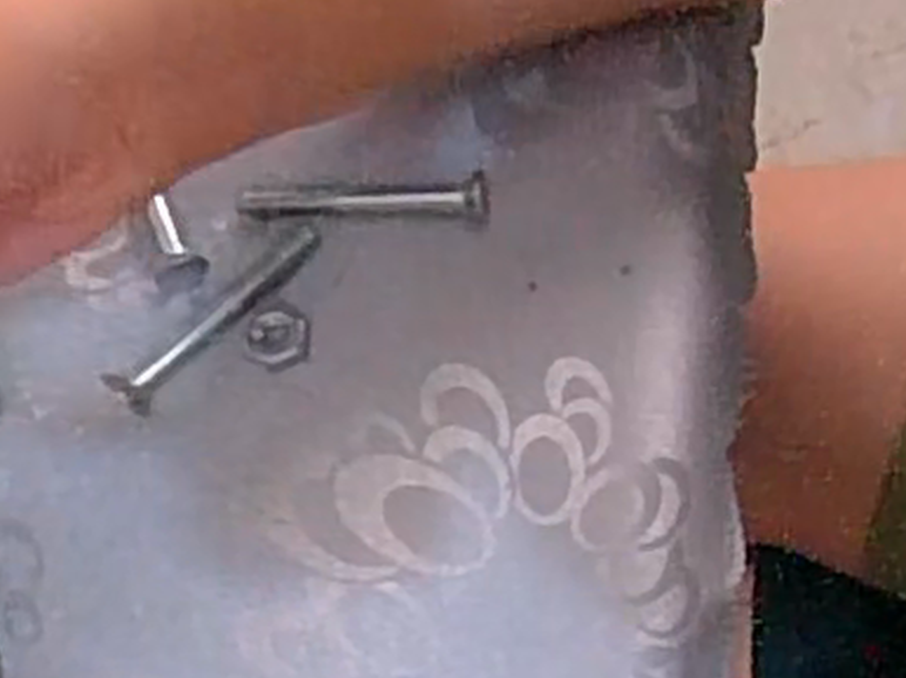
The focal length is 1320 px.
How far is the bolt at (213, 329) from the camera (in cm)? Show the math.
Edges: (120, 398), (320, 237)
True size ≈ 5.6 cm
Apparent size = √((320 − 120)² + (398 − 237)²) = 257 px
Depth = focal length × true size / apparent size = 1320 × 5.6 / 257 = 28.8 cm
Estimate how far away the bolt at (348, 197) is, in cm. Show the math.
Edges: (241, 197), (489, 197)
True size ≈ 5.5 cm
Apparent size = 489 − 241 = 248 px
Depth = focal length × true size / apparent size = 1320 × 5.5 / 248 = 29.3 cm
